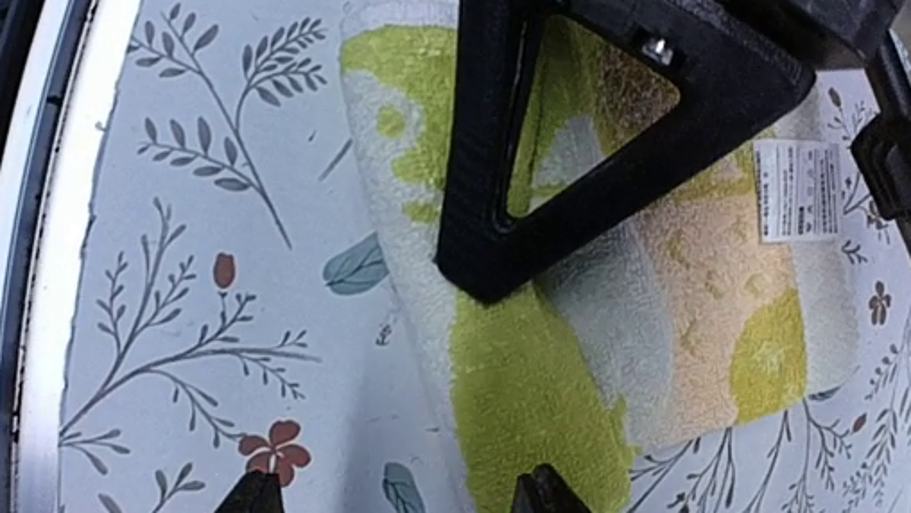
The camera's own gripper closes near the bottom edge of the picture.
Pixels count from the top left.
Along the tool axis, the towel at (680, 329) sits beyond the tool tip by 2 in.
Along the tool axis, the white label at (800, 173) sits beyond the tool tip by 3 in.
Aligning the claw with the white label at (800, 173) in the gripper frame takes 5 in to the right and 1 in up.
